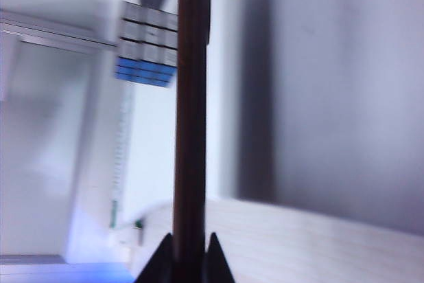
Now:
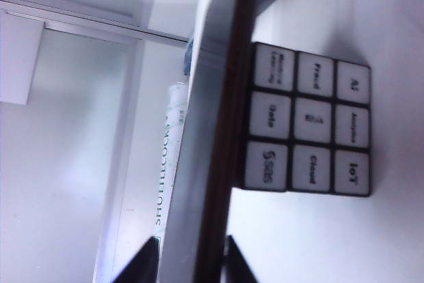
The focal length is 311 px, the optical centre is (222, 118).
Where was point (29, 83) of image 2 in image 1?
[7, 85]
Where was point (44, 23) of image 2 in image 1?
[21, 36]
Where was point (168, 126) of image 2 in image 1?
[123, 113]
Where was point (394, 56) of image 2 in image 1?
hidden
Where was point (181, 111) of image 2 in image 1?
[133, 100]
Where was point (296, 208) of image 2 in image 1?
[167, 98]
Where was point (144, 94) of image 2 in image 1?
[104, 93]
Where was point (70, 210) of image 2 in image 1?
[42, 189]
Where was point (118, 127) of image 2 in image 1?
[82, 120]
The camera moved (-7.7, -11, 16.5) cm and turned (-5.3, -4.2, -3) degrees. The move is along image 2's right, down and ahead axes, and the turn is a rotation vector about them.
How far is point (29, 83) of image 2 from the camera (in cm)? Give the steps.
Same point in image 1: (7, 85)
Lens distortion: small
With the camera's turn undone = (7, 85) rotated by (5.3, 4.2, 3) degrees = (39, 47)
Shift in y = 47 − 83 = -36 px
Pixels from centre = 47 − 118 = -71 px
Depth = (focal length × move down − pixels from centre × move ahead) ÷ shift = (311 × (-11) − (-71) × 16.5) ÷ (-36) = (-3421 − (-1171.5)) ÷ (-36) = -2249.5 ÷ (-36) = 62.5 cm
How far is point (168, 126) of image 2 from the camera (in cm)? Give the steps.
Same point in image 1: (123, 113)
Lens distortion: small
With the camera's turn undone = (123, 113) rotated by (5.3, 4.2, 3) degrees = (148, 80)
Shift in y = 80 − 126 = -46 px
Pixels from centre = 80 − 118 = -38 px
Depth = (focal length × move down − pixels from centre × move ahead) ÷ shift = (311 × (-11) − (-38) × 16.5) ÷ (-46) = (-3421 − (-627)) ÷ (-46) = -2794 ÷ (-46) = 60.7 cm
